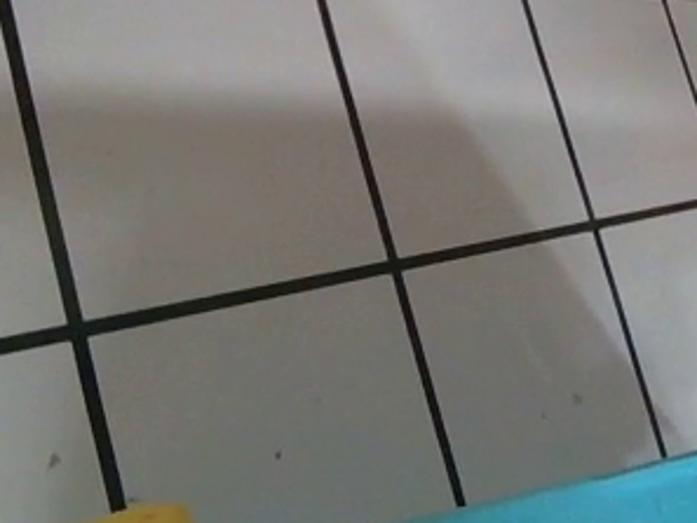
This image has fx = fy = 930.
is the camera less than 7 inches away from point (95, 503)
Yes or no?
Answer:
no
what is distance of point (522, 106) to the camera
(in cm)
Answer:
34.1 centimetres
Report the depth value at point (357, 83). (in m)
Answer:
0.298 metres
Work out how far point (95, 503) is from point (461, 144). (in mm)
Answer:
167 millimetres
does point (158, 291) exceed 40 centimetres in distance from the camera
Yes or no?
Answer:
no
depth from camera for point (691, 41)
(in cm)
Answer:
42.1 centimetres
